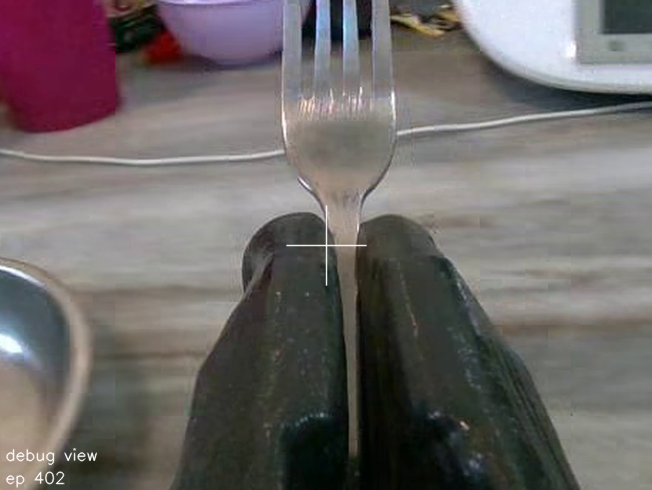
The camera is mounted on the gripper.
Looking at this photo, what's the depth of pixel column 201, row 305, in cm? Around 23.8 cm
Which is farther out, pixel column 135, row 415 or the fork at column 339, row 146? Pixel column 135, row 415
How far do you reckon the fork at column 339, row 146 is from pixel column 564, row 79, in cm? Around 28.5 cm
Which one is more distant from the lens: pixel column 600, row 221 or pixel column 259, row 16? Pixel column 259, row 16
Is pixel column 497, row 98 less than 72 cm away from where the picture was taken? Yep
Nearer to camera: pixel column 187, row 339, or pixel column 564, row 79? Pixel column 187, row 339
